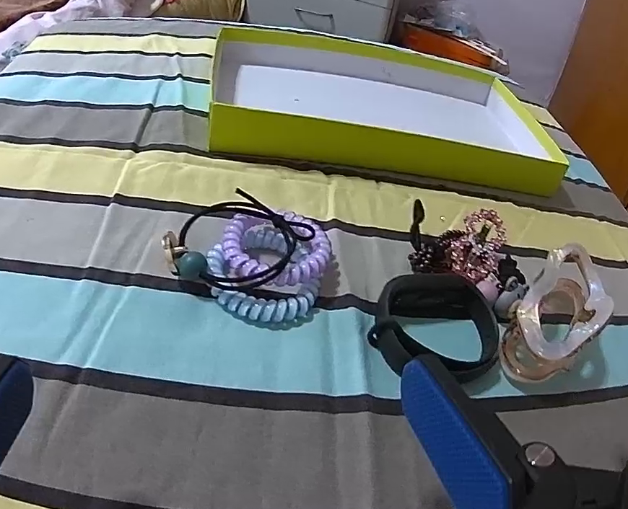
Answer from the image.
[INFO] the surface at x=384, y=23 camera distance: 100.3 cm.
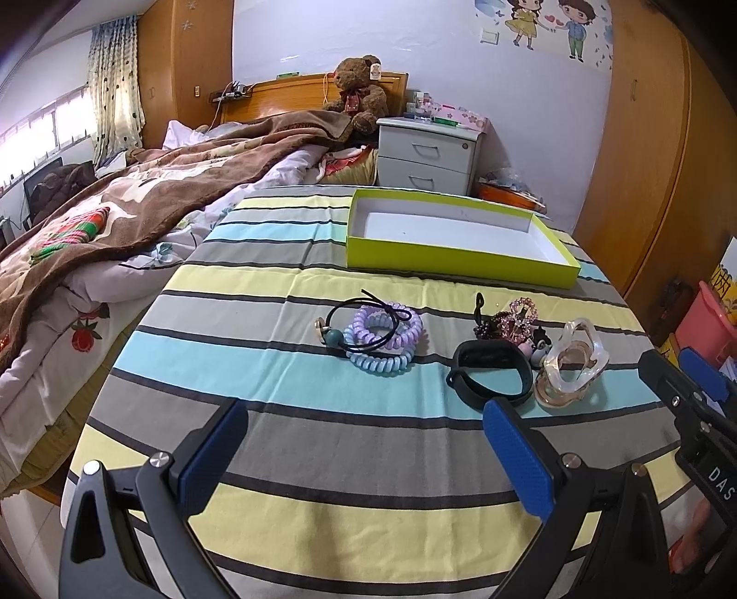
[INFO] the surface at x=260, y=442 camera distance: 15.0 cm.
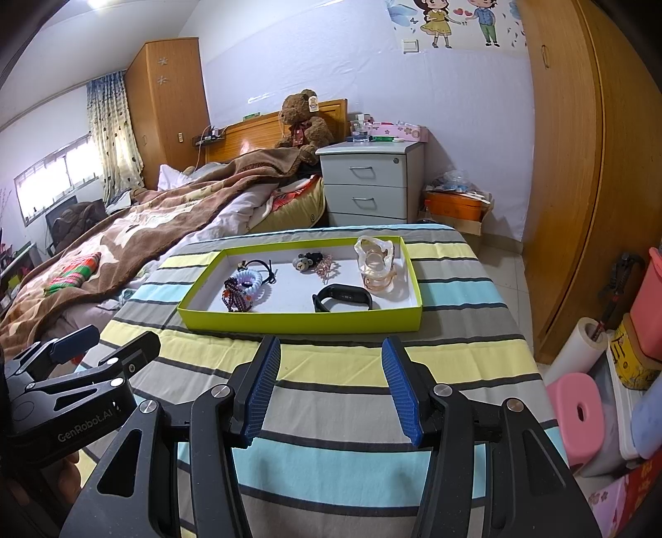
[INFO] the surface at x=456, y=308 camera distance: 25.9 cm.
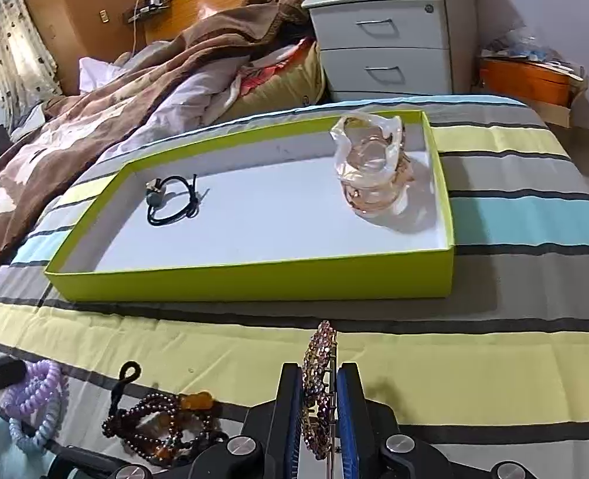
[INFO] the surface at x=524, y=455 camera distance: 9.8 cm.
